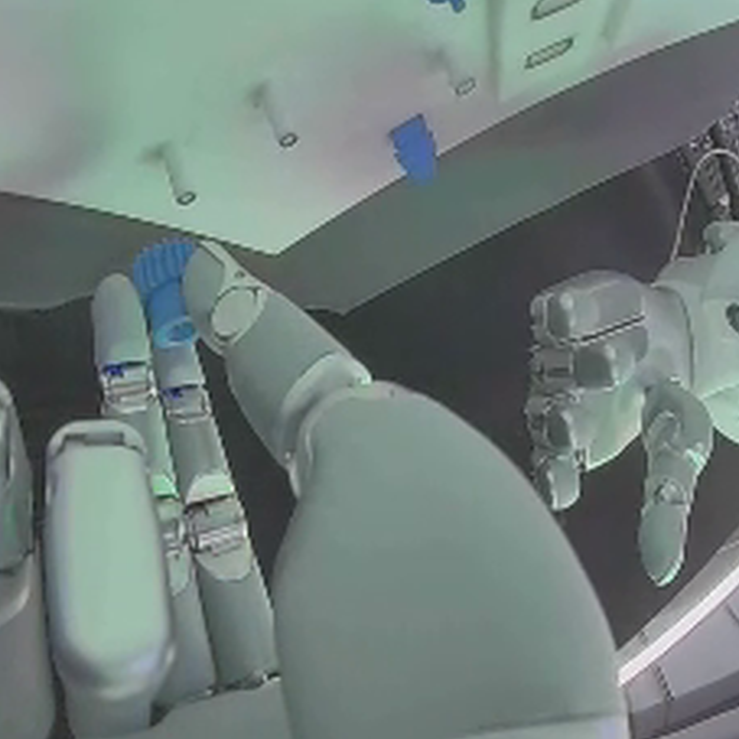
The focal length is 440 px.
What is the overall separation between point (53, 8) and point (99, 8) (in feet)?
0.038

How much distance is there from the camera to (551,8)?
0.151 m

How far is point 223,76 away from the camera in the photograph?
0.424 feet

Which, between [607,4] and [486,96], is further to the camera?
[486,96]

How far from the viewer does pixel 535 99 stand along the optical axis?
0.807 feet

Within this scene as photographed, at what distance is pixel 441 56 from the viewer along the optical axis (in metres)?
0.176

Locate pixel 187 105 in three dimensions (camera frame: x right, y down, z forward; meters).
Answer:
(-0.060, -0.074, 0.133)

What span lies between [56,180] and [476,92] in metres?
0.199

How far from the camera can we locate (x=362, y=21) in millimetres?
136

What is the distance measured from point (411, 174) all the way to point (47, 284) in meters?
0.192

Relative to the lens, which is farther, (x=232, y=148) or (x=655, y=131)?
(x=655, y=131)

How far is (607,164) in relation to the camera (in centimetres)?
49.5

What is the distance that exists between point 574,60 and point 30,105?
0.240 metres

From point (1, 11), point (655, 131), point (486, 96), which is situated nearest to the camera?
point (1, 11)

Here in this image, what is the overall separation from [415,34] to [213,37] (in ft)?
0.262

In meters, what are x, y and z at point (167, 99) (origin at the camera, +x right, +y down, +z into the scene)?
(-0.063, -0.073, 0.124)

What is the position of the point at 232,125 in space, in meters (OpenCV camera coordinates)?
(-0.051, -0.078, 0.157)

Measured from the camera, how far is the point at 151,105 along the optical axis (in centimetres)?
12.3

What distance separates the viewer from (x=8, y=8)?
0.064 m

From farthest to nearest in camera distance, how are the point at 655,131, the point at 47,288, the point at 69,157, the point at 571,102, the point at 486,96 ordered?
the point at 655,131 → the point at 571,102 → the point at 486,96 → the point at 47,288 → the point at 69,157

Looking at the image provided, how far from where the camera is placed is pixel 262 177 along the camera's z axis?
208 mm

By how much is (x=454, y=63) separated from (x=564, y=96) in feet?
0.442
